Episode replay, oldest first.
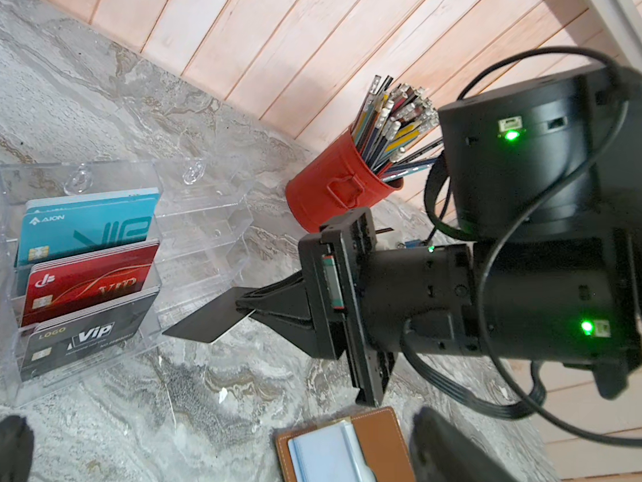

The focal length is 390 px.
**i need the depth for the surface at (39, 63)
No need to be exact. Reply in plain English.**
I'd estimate 0.32 meters.

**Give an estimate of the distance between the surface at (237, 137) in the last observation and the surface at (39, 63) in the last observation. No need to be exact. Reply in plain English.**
roughly 0.25 meters

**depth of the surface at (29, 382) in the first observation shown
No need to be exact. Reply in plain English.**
It's roughly 0.21 meters from the lens.

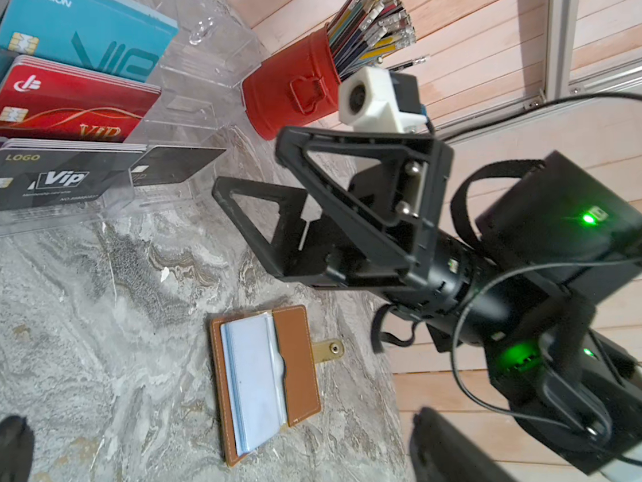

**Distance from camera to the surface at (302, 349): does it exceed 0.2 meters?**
yes

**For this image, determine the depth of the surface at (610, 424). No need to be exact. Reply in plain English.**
0.29 meters.

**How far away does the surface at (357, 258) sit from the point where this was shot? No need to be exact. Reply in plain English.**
About 0.25 meters.

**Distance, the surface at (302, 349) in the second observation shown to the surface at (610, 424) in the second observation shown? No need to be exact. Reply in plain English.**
They're about 0.23 meters apart.

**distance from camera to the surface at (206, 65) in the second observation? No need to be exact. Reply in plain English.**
It's about 0.39 meters away.

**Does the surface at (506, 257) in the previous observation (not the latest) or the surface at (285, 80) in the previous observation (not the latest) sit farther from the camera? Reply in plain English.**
The surface at (285, 80) in the previous observation (not the latest) is more distant.

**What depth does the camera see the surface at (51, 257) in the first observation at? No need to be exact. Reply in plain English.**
Around 0.19 meters.

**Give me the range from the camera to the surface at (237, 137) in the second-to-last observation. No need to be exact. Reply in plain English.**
I'd estimate 0.51 meters.

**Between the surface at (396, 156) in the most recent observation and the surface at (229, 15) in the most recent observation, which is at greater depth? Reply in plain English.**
That would be the surface at (229, 15) in the most recent observation.

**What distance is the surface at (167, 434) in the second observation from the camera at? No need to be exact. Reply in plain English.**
About 0.25 meters from the camera.

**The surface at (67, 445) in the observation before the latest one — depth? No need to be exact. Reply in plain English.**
It's about 0.22 meters away.

